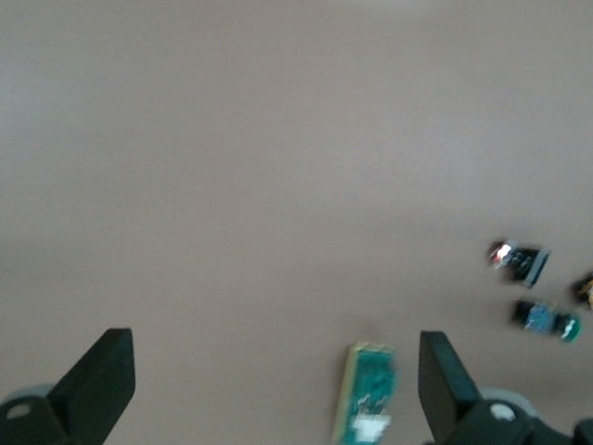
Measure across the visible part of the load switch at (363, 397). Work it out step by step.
Real span ~ 5.7 cm
Endpoints: (340, 393), (387, 402)
Apparent span = sqrt((387 - 340)**2 + (402 - 393)**2) = 48 px
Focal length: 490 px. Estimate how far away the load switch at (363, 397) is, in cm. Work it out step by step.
Depth = focal length * real span / apparent span = 490 * 5.7 / 48 = 58.2 cm
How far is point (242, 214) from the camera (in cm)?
56.4
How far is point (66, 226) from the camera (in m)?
0.521
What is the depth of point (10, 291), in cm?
51.0
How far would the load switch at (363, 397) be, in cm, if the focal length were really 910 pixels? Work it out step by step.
Depth = focal length * real span / apparent span = 910 * 5.7 / 48 = 108.1 cm
